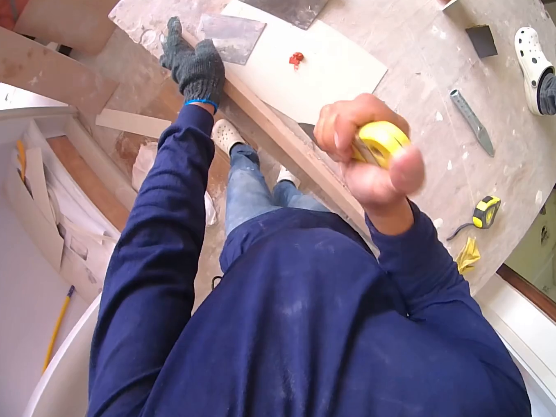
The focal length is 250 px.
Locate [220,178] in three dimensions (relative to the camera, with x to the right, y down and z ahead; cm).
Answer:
(-30.0, -15.1, 128.9)

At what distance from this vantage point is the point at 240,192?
0.717 m

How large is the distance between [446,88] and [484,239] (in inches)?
16.37

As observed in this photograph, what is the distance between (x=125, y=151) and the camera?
123.7cm

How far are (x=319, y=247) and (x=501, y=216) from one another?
1.865 ft

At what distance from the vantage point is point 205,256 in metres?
1.260

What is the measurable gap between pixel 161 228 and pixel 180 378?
15.5 centimetres

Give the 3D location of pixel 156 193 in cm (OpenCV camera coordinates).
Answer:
(-13.9, -1.6, 26.5)

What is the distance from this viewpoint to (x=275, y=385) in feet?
0.495

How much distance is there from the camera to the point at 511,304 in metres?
0.736

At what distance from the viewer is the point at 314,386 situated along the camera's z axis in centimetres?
14.9

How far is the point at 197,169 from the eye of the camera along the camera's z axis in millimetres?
302

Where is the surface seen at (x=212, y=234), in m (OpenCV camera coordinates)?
(-0.340, 0.132, 1.289)

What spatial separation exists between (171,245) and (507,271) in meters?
1.430

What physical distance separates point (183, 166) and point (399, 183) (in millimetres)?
239

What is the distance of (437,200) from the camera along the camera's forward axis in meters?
0.473

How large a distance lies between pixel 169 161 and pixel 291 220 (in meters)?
0.285

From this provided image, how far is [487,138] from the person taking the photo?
0.417 metres
